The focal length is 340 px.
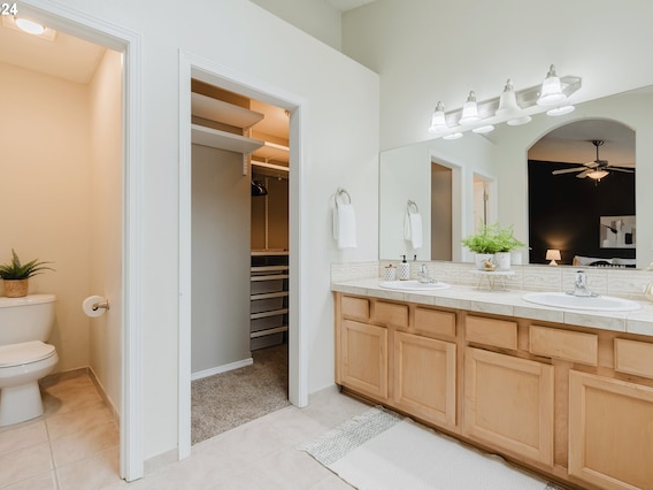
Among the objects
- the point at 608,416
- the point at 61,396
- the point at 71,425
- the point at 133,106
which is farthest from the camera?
the point at 61,396

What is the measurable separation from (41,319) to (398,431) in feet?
8.91

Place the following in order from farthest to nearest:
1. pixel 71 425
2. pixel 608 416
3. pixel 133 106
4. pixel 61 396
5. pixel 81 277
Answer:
pixel 81 277 > pixel 61 396 > pixel 71 425 > pixel 133 106 > pixel 608 416

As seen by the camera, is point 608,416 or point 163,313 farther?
point 163,313

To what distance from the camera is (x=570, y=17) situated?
6.60 feet

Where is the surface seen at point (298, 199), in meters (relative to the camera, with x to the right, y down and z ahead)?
(-0.19, -0.32, 2.41)

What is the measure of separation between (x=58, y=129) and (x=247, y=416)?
2.80 metres

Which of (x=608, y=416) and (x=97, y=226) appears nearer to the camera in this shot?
(x=608, y=416)

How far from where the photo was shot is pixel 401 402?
220cm

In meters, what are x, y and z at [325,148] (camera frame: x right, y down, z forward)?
(0.00, -0.72, 2.58)

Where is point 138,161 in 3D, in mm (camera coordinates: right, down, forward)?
(-914, -406, 1699)

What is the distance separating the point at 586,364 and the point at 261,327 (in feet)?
9.83

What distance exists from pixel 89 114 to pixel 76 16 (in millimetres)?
1823

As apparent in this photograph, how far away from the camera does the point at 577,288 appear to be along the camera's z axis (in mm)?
1834

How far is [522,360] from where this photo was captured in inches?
65.3

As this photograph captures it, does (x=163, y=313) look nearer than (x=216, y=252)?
Yes

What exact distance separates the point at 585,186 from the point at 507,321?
3.37ft

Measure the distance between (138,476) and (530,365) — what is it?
1951 mm

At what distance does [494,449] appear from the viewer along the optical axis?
1786 mm

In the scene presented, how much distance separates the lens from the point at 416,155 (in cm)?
277

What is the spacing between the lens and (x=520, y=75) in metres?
2.23

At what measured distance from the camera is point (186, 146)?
1.87 meters

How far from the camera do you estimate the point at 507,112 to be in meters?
2.27
